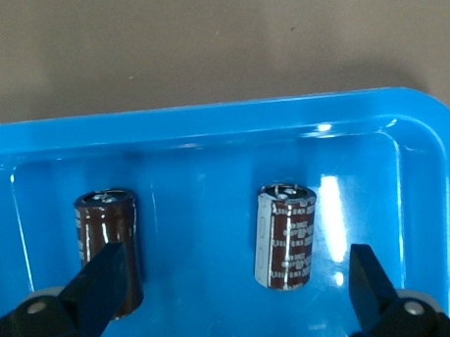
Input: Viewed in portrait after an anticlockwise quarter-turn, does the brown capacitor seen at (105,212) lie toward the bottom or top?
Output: bottom
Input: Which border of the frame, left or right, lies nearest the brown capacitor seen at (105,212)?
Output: left
